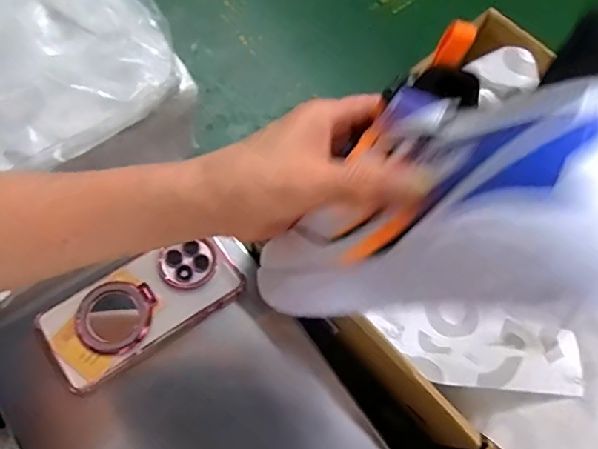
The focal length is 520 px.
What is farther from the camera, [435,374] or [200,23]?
[200,23]

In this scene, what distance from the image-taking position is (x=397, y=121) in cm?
23.5

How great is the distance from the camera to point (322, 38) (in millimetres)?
629

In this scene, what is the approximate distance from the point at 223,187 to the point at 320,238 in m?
0.057

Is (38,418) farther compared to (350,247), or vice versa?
(38,418)

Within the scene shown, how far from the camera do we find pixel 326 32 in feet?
2.070

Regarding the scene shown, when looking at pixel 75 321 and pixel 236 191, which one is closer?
pixel 236 191

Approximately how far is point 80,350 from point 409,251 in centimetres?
31.0

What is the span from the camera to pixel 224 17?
2.033 feet

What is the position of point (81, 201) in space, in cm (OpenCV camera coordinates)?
(-11.3, -1.2, 27.1)

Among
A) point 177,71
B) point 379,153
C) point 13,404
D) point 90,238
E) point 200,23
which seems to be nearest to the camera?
point 379,153

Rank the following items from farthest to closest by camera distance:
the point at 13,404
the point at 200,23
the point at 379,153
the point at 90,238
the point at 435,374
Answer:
the point at 200,23, the point at 13,404, the point at 435,374, the point at 90,238, the point at 379,153

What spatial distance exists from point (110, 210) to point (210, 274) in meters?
0.190

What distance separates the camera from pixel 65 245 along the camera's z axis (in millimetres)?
279

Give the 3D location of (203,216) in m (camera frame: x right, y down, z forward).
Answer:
(-0.050, -0.004, 0.275)

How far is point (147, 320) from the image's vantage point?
0.435 meters

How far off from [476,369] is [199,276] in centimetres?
23.2

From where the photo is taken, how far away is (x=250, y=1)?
2.082ft

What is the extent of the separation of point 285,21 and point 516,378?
0.467 metres

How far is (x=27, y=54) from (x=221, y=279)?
23.8cm

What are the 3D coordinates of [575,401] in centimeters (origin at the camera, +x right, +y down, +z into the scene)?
(17.4, 11.1, 33.5)

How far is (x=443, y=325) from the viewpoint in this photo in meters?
0.435

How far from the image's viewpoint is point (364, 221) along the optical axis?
253 mm
